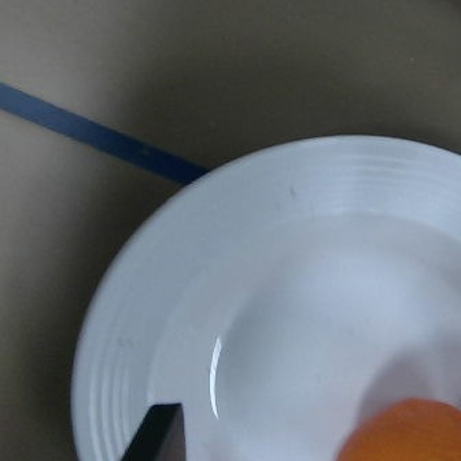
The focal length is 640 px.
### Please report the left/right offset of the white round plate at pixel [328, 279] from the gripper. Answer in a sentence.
Relative to the jaws, the side-to-side position of the white round plate is 10 mm to the left.

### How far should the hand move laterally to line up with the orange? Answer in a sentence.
Laterally, the orange lies away from the gripper tips by 25 mm to the right.

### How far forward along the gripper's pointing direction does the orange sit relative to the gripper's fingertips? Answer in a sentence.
The gripper's remaining advance to be level with the orange is 78 mm.

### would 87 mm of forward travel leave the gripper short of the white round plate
Yes

